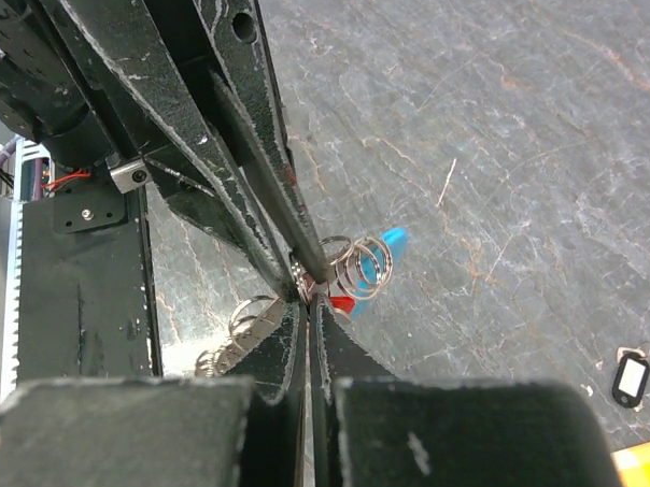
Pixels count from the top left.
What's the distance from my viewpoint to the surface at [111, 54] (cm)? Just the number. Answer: 11.5
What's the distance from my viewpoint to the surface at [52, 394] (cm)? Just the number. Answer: 3.3
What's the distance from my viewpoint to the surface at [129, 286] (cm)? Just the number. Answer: 39.0
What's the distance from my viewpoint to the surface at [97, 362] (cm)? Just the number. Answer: 35.9
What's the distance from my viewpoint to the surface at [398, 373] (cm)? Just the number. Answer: 36.0
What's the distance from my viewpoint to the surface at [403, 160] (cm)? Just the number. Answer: 45.8
